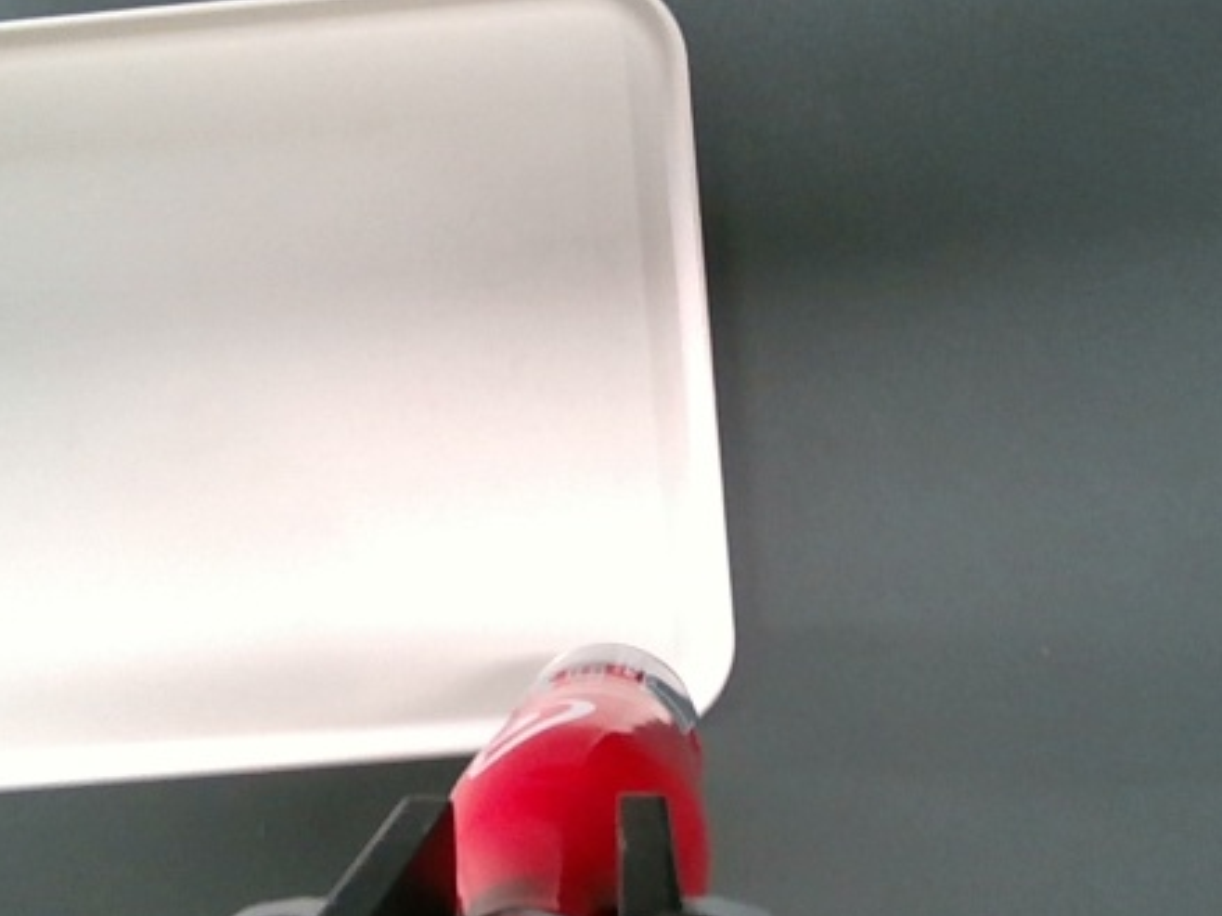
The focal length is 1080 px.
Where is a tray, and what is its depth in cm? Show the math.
Pixel: (193, 388)
Opposite edges: (150, 13), (213, 773)
Size in the image = √((213 - 150)² + (773 - 13)²) = 763 px
Actual size ≈ 27.2 cm
Depth = focal length · actual size / size in the image = 1080 · 27.2 / 763 = 38.5 cm
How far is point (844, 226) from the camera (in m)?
0.379
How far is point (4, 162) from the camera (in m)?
0.379
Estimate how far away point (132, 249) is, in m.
0.380
